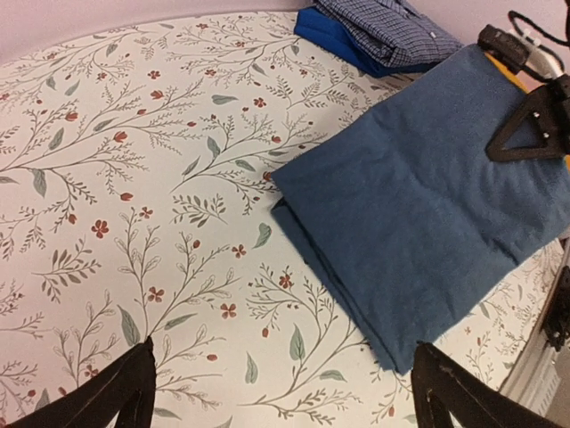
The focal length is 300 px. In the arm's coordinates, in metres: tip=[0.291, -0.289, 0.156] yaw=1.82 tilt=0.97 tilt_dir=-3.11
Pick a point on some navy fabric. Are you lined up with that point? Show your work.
Navy fabric: at (401, 213)
Spot straight below the gripper: (227, 359)
Gap right in the picture ~ 0.147 m
Gap up in the picture ~ 0.128 m
Picture right, in the arm's axes = (cos(yaw), sin(yaw)) = (cos(1.82), sin(1.82)) = (-0.247, 0.969)
Picture up, in the arm's axes = (-sin(yaw), cos(yaw)) = (-0.969, -0.247)
Move = gap right * picture right + gap up * picture up = 0.147 * (-0.247, 0.969) + 0.128 * (-0.969, -0.247) = (-0.160, 0.111) m
Target = tip + move = (0.291, -0.289) + (-0.160, 0.111) = (0.131, -0.178) m
Distance to move = sqrt((-0.160)**2 + 0.111**2) = 0.195 m
Lined up (within 0.02 m)? 0.195 >= 0.02, so no
